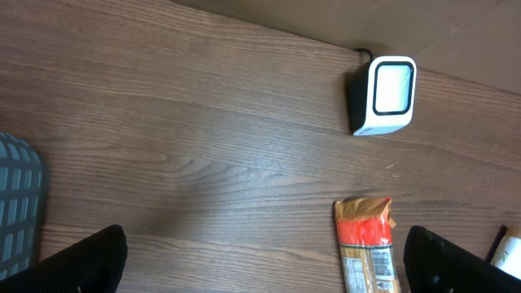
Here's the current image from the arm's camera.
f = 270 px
[request] For the packet at pixel (364, 220), what's the left/right correction for the gripper? I need it in mm. Positive means right.
[reply] +169
[request] The packet at pixel (364, 220) — how far ahead of the fingertips along the approach axis? I need it in mm.
[reply] 268
